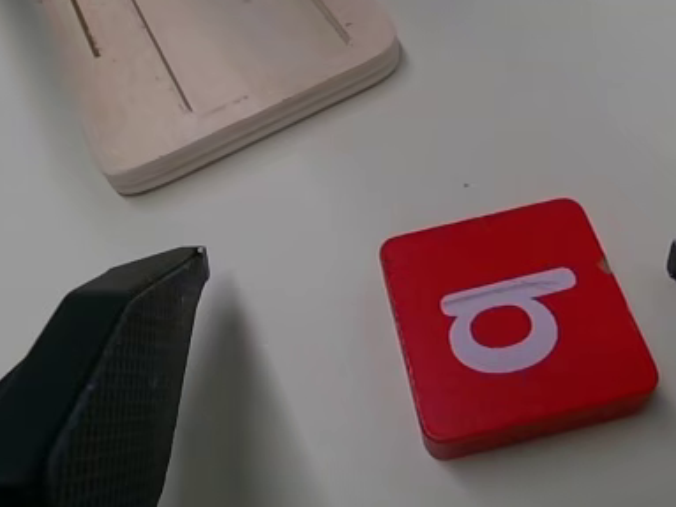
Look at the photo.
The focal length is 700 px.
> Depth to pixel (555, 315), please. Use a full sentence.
The depth of pixel (555, 315) is 9.8 cm.
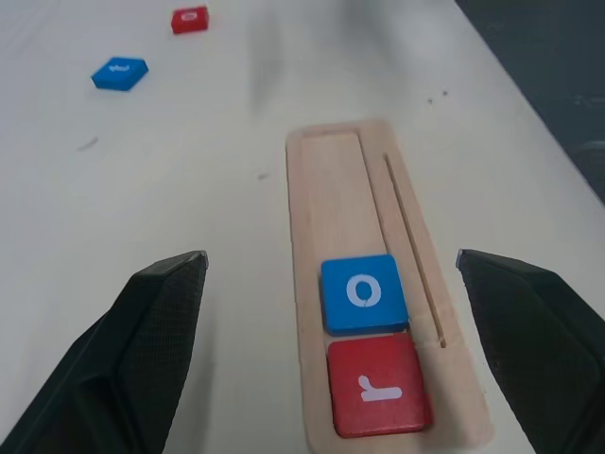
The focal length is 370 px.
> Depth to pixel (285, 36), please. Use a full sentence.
The depth of pixel (285, 36) is 32.7 cm.
